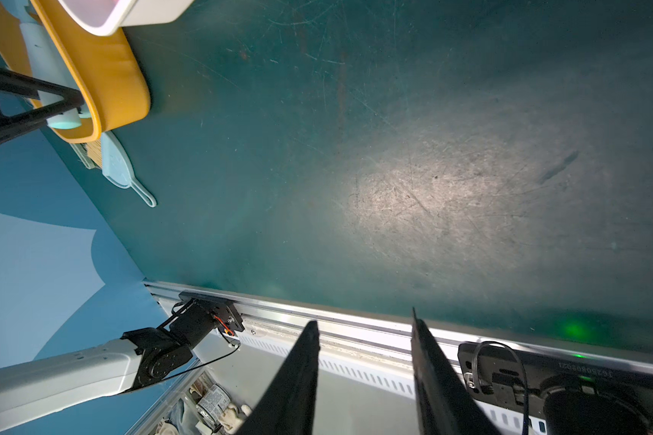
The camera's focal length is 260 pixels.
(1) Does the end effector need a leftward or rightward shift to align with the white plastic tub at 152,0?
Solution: Left.
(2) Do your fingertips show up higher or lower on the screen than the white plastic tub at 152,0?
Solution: Lower.
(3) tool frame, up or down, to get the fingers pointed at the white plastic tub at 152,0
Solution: Up.
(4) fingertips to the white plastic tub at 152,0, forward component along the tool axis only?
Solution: 16.9 centimetres.
